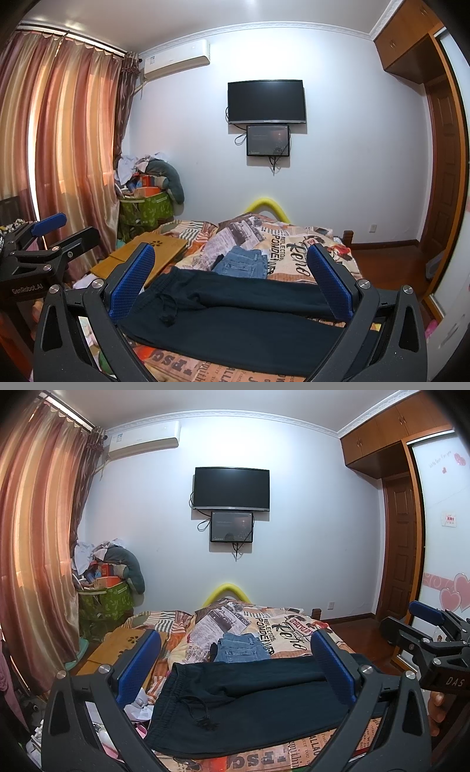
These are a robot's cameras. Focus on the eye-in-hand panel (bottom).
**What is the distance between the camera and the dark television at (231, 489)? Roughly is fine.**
About 1.4 m

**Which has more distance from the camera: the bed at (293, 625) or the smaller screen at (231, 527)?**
The smaller screen

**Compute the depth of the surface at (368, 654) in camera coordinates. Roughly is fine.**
About 1.3 m

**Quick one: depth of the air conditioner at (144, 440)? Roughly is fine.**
About 1.1 m

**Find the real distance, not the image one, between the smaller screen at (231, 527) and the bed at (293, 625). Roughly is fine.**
About 1.0 m

